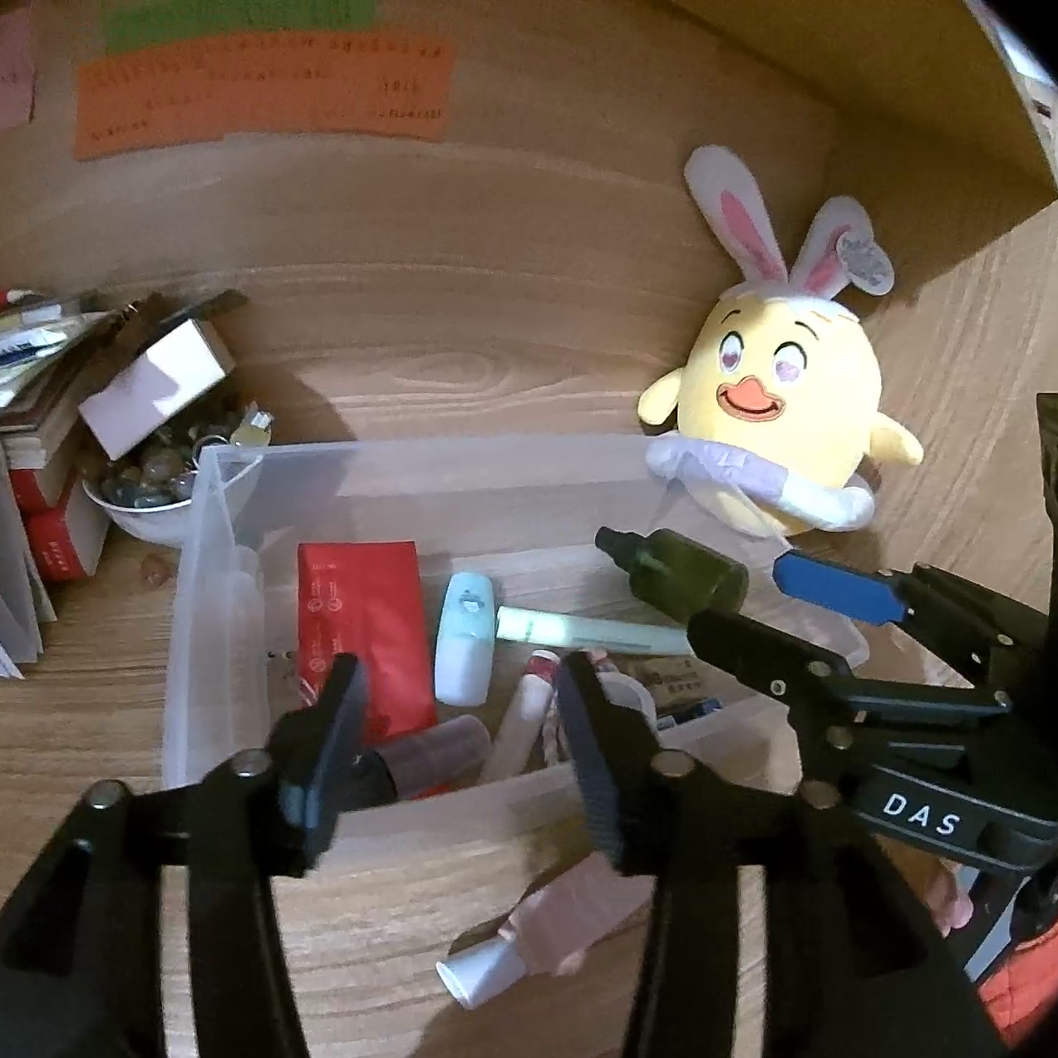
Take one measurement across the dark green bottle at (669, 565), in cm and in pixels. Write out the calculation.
True size ≈ 3.9 cm
Opposite edges: (651, 605), (684, 536)
Size in pixels = √((684 - 651)² + (605 - 536)²) = 76 px
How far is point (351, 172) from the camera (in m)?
0.225
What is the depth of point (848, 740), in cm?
8.4
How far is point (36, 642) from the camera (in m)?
0.187
